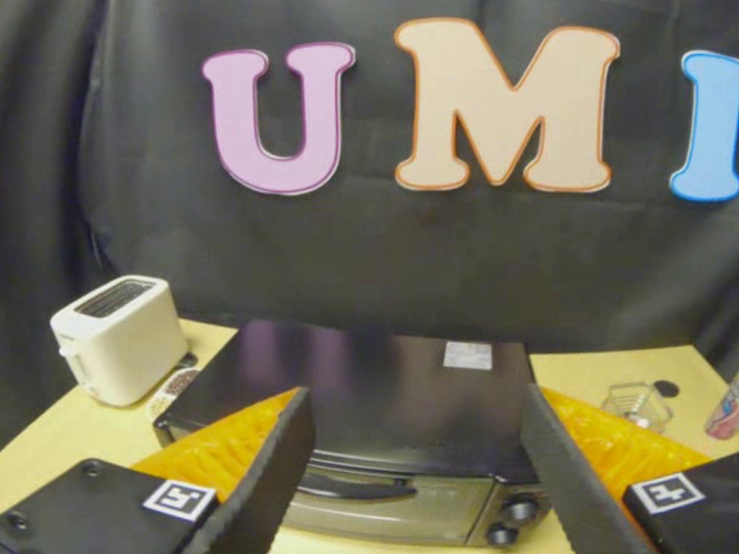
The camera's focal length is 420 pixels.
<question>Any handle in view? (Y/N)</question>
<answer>Y</answer>
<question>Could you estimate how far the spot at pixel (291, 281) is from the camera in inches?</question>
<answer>32.3 inches</answer>
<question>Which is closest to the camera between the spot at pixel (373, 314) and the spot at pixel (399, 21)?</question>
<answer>the spot at pixel (399, 21)</answer>
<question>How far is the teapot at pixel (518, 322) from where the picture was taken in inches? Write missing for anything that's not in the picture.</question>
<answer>missing</answer>
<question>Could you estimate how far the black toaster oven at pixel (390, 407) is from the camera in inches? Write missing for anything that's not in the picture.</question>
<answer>14.3 inches</answer>
